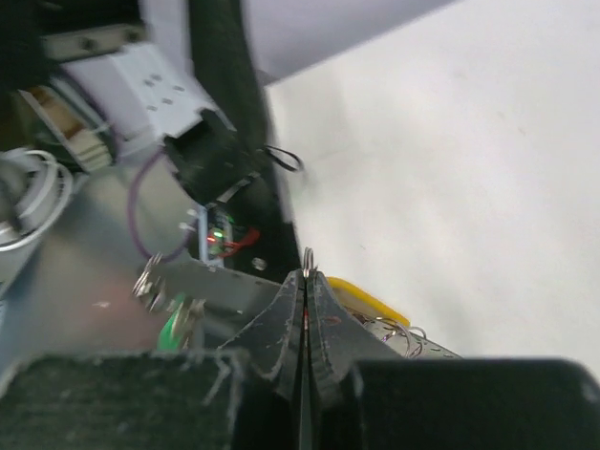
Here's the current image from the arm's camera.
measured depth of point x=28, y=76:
17.1 cm.
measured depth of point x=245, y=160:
43.3 cm.
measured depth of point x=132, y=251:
57.8 cm.
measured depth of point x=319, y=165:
53.0 cm.
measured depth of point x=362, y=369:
3.3 cm.
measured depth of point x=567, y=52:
47.8 cm.
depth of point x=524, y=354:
32.0 cm.
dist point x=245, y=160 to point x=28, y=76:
26.8 cm.
